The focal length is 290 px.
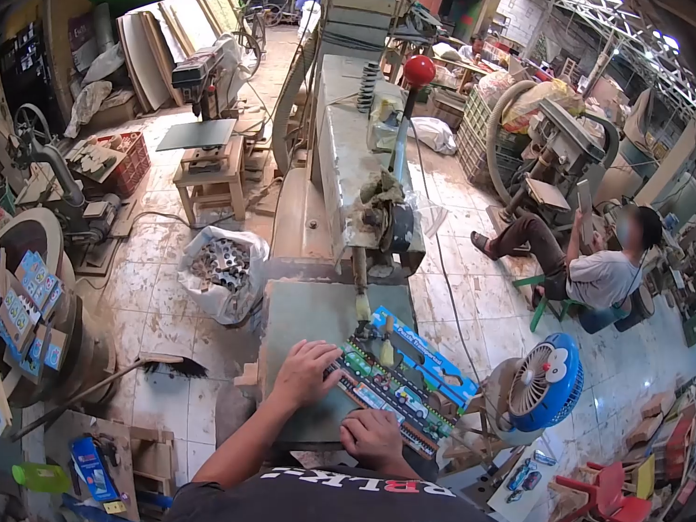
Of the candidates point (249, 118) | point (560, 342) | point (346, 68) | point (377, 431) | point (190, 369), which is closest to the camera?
point (377, 431)

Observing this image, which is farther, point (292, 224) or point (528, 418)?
point (292, 224)

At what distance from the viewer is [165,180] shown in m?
1.700

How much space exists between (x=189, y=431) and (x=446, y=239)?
69.44 inches

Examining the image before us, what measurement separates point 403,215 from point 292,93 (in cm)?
115.3

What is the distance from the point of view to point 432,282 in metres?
1.577

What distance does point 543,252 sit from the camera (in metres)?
1.338

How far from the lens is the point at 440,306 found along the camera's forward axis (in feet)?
4.943

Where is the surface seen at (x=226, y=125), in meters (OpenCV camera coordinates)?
(-0.601, -0.670, 1.221)

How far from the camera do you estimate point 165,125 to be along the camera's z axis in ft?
6.992

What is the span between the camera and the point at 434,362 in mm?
603

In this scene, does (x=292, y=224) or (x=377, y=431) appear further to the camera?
(x=292, y=224)

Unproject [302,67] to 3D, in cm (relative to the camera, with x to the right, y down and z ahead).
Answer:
(-20.5, -84.2, 104.2)

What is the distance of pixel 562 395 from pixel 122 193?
2.443 meters

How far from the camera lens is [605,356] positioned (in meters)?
1.376

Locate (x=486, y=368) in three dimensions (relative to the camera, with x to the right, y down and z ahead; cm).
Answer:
(72.4, 56.3, 131.3)

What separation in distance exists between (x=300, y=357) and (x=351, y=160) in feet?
1.217

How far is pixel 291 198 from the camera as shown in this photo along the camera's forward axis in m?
1.068

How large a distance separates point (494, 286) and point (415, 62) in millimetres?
1697

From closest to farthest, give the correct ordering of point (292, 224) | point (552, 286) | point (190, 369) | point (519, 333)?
point (292, 224) < point (190, 369) < point (552, 286) < point (519, 333)

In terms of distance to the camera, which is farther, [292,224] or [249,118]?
[249,118]

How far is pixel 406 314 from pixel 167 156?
218.1cm

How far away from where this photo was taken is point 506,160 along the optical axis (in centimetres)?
204.3
